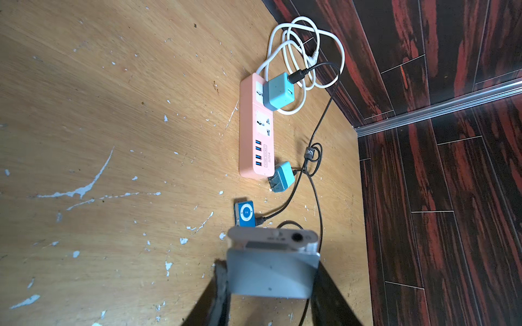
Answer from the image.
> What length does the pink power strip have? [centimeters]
16.2
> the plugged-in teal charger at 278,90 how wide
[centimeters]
5.3
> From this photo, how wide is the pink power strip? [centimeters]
5.6
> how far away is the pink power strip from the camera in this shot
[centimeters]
28.6
